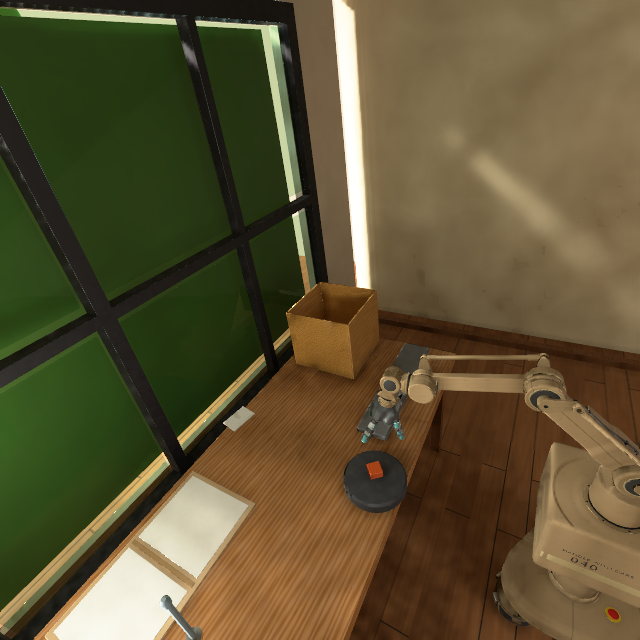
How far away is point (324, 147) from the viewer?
269.4 centimetres

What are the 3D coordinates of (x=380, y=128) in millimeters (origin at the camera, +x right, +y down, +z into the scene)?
(474, -1501, 2883)

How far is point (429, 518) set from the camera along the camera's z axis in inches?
78.34

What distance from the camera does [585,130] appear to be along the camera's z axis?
229.7 cm

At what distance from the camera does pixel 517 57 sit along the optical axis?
227.4cm

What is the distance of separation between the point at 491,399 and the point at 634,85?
80.95 inches

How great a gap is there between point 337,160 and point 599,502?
103.49 inches

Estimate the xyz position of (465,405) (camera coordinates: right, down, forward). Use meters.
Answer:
(1.034, 0.608, 2.615)

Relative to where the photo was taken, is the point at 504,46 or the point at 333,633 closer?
the point at 333,633

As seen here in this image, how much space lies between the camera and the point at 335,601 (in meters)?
1.098

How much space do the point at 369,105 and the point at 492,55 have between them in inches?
34.37

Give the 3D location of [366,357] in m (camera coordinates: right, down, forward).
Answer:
(0.253, 0.204, 2.002)

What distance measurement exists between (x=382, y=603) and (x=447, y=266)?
2473 mm

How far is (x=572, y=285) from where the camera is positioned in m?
2.799

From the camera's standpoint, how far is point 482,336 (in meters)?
3.148

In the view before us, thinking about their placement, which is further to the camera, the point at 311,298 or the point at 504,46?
the point at 504,46

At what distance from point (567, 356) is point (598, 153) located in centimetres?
145.5

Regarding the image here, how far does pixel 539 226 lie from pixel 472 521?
2.070 m

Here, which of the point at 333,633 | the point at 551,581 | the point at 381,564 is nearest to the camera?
the point at 333,633

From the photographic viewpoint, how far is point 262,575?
1.183 metres

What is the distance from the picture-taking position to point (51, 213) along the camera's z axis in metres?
1.163

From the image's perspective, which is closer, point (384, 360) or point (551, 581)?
point (551, 581)

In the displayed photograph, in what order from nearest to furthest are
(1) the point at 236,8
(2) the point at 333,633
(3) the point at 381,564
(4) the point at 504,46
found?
(2) the point at 333,633
(1) the point at 236,8
(3) the point at 381,564
(4) the point at 504,46
